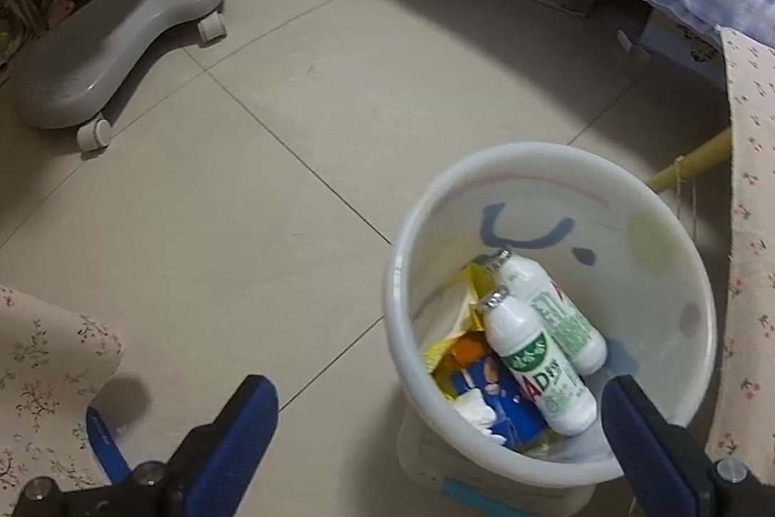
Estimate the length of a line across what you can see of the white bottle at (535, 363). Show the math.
Real size ≈ 3.5 cm
Endpoints: (515, 378), (559, 346)
Size in pixels = sqrt((559 - 515)^2 + (378 - 346)^2) = 54 px
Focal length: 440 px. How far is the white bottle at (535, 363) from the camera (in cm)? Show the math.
Depth = focal length * real size / size in pixels = 440 * 3.5 / 54 = 28.5 cm
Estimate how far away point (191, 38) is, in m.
0.720
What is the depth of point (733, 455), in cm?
17.9
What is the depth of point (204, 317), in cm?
49.4
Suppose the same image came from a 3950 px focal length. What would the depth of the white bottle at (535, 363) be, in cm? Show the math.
Depth = focal length * real size / size in pixels = 3950 * 3.5 / 54 = 256.0 cm
